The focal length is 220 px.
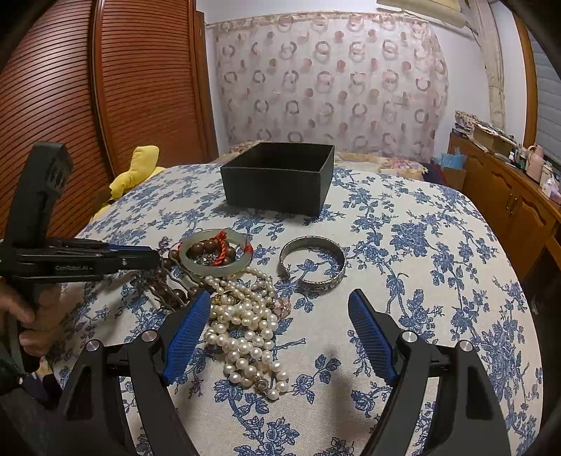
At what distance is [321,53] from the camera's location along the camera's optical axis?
1.42m

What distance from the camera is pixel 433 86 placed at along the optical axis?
1.21 m

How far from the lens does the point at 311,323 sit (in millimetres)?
147

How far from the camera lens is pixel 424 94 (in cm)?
130.7

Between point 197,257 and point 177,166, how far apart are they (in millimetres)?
375

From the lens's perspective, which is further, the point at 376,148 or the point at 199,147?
the point at 376,148

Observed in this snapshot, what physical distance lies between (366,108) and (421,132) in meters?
0.58

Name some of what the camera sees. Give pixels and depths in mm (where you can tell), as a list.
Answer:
- patterned curtain (330, 84): 1599 mm
- yellow cushion (137, 172): 583 mm
- jade bangle (216, 253)
- black box (281, 179): 237 mm
- silver cuff (312, 265): 194 mm
- wooden sideboard (508, 200)

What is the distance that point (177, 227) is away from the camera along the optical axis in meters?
0.26

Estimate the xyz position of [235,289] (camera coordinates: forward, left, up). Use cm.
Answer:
(16.7, 3.5, -4.2)

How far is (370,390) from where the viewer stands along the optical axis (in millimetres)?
101

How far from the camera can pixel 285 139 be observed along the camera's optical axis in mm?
2060

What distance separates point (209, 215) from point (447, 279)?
28.7cm

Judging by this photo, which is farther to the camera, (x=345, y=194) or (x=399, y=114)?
(x=399, y=114)

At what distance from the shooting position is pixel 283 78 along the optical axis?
65.81 inches

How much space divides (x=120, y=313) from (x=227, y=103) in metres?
2.38

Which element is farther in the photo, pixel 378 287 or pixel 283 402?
pixel 378 287

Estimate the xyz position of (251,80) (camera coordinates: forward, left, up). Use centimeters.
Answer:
(174.2, 28.3, 157.0)
